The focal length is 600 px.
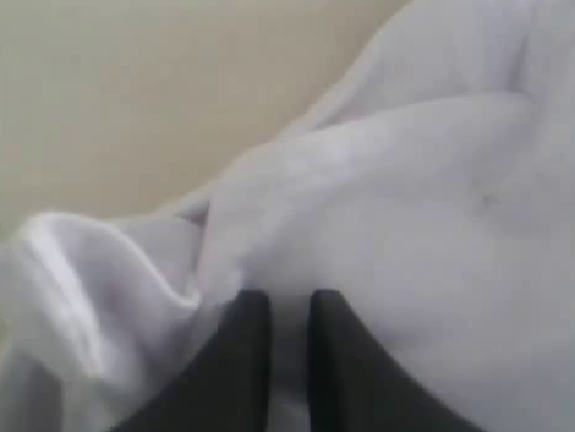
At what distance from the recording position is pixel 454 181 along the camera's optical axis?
5.89 inches

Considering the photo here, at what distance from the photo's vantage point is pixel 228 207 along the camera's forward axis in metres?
0.133

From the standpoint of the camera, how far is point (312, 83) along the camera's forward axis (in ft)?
0.490

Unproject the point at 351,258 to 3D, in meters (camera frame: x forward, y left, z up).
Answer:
(0.139, -0.015, -0.010)

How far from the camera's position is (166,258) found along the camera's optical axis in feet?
0.427

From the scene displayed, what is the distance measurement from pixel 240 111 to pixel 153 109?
0.066 ft

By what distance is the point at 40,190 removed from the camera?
0.414 feet

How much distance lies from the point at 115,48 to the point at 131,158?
2.4cm

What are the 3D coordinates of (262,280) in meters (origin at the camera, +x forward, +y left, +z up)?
(0.133, 0.006, -0.014)

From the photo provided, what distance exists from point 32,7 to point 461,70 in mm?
102

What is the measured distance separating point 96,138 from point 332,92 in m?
0.055

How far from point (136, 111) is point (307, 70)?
0.043m

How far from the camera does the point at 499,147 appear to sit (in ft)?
0.496

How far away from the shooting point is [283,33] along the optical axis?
0.482ft

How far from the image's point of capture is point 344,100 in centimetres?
14.3

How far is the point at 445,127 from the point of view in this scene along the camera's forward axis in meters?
0.148

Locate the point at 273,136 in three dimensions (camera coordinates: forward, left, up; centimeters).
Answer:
(14.5, 0.3, 1.9)

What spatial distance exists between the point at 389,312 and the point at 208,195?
5.0 cm
